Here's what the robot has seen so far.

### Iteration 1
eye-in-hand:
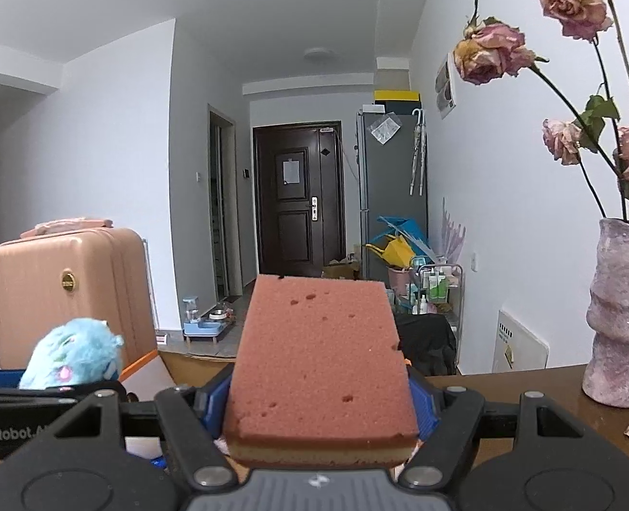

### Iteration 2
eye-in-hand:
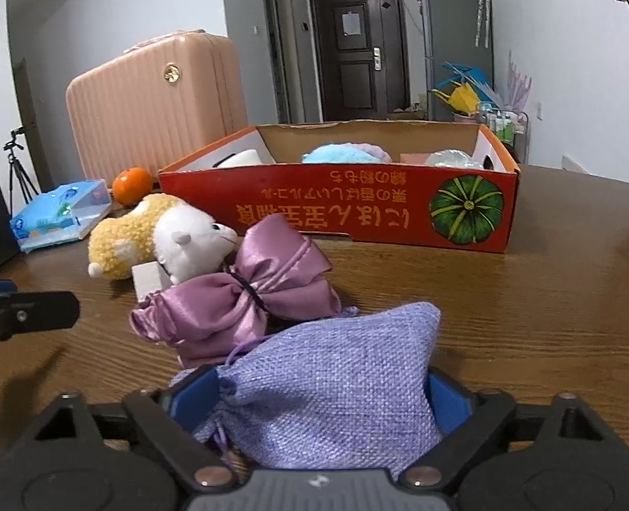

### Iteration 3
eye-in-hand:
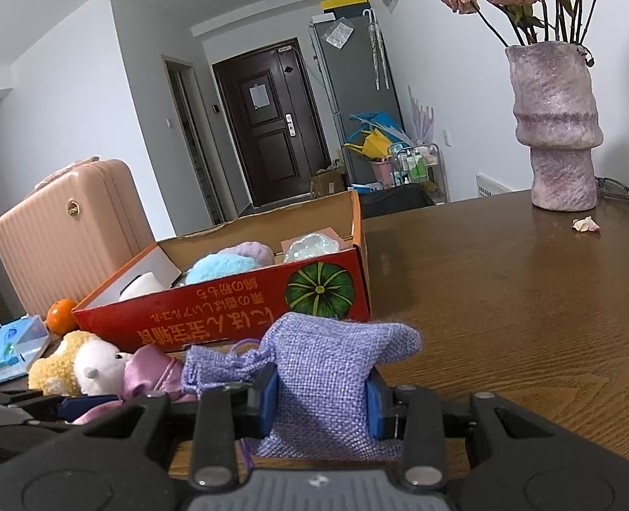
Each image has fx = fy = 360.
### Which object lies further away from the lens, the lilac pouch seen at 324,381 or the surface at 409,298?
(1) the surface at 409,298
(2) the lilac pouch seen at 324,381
1

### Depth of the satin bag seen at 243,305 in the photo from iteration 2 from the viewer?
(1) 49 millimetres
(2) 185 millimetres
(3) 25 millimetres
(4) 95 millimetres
2

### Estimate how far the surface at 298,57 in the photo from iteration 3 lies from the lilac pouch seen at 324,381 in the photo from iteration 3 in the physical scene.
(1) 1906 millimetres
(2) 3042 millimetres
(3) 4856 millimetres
3

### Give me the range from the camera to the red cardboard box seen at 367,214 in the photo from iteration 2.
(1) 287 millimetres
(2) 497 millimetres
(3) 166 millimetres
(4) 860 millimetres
1

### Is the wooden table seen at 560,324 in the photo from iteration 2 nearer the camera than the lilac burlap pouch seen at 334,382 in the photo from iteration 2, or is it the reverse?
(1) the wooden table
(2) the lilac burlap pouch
2

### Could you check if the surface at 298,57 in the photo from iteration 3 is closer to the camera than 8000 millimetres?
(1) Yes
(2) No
1

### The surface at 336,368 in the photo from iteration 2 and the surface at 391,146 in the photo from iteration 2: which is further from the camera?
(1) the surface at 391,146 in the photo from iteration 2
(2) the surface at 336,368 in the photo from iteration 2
1

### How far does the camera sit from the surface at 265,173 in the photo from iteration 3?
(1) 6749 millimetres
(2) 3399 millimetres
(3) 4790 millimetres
3

